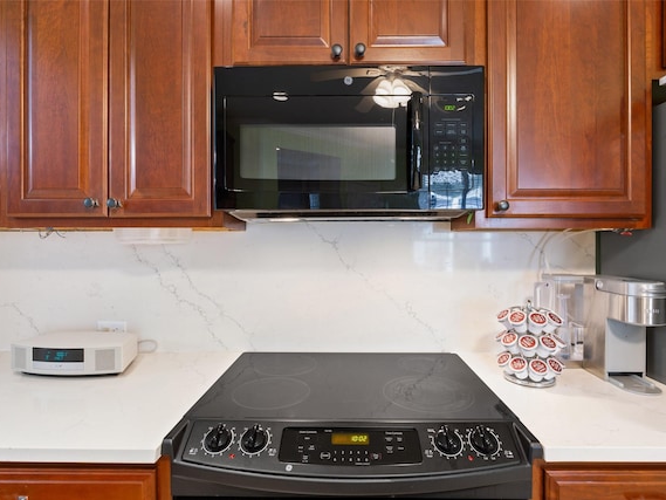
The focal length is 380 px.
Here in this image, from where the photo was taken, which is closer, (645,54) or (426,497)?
(426,497)

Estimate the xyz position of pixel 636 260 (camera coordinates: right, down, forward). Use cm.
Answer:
(99, 3, 120)

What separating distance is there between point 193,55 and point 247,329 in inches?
37.2

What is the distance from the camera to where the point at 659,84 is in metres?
1.08

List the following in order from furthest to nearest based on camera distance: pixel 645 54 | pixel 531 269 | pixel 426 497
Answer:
pixel 531 269 → pixel 645 54 → pixel 426 497

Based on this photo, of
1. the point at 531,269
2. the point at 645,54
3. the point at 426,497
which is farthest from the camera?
the point at 531,269

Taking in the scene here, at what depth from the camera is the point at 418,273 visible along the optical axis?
143 centimetres

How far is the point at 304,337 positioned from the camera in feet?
4.79

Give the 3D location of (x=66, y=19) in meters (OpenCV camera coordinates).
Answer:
(-0.79, -0.69, 1.16)

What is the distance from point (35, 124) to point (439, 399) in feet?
4.65

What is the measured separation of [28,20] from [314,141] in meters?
0.94

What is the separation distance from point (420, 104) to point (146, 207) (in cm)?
85

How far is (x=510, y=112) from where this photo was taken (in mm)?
1086

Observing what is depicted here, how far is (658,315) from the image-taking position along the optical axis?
1014 mm

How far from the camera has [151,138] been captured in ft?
3.75

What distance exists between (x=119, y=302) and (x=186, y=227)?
538mm

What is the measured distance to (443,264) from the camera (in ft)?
4.69

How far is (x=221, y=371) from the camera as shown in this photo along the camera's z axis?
1.28m

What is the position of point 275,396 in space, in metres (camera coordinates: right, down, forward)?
(-0.16, 0.41, 1.07)

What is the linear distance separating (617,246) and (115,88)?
1706 millimetres

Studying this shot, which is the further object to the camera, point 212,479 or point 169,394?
point 169,394

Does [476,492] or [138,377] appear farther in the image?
[138,377]

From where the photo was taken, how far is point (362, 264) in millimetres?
1446
